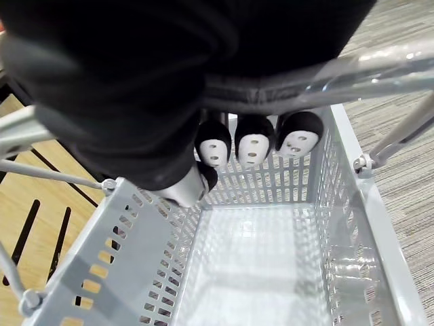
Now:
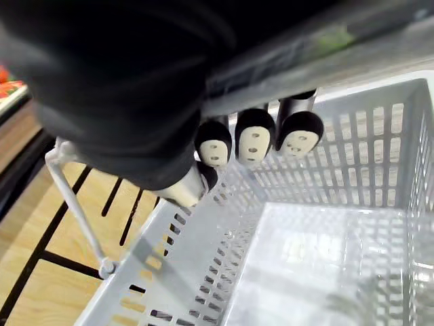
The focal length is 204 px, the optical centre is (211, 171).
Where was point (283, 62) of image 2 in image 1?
moved
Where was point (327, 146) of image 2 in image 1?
hidden
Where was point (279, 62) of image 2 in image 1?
moved
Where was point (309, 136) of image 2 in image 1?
on the gripper
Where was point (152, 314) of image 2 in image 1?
out of view
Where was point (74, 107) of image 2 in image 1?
on the gripper
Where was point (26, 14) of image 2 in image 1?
on the gripper
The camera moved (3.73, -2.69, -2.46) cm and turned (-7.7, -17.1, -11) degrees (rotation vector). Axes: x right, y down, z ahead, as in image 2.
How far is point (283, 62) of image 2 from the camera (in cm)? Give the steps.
Same point in image 1: it moved, so can't triangulate
Depth ≈ 5.8 cm
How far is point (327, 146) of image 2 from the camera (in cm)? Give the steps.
Same point in image 1: hidden, so can't triangulate
Depth ≈ 24.9 cm
